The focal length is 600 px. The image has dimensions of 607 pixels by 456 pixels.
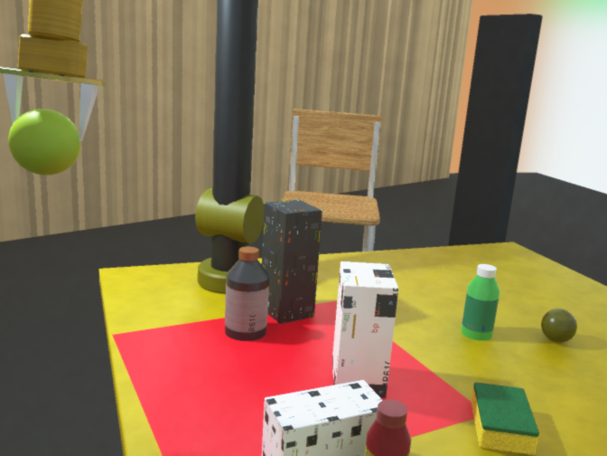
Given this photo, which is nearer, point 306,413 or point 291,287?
point 306,413

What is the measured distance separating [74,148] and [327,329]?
502 mm

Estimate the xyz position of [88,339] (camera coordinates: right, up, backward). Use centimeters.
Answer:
(-81.6, -42.5, -232.8)

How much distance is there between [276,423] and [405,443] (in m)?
0.132

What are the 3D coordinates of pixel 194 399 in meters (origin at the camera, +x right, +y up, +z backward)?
(-0.139, -0.219, -0.777)

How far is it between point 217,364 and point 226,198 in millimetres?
328

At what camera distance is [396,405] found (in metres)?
0.595

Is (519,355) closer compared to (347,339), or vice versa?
(347,339)

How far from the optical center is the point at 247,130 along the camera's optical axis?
3.480 feet

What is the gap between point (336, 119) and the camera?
2795mm

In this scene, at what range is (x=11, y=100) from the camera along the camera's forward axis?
2.216 ft

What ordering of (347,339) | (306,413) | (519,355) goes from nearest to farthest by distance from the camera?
(306,413) < (347,339) < (519,355)

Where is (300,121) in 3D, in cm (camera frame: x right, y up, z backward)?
(-1.4, 49.6, -281.0)

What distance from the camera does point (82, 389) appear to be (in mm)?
2003

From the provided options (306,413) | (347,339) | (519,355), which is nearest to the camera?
(306,413)

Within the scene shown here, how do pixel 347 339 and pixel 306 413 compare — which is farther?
pixel 347 339

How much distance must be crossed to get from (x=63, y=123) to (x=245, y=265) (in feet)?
1.158

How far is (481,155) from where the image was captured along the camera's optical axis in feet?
7.645

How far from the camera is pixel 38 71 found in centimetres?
66.4

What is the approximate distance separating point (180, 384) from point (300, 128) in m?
2.123

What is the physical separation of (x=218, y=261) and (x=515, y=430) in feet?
2.011

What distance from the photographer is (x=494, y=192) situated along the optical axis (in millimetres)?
2268

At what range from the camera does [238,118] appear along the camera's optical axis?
1043 millimetres
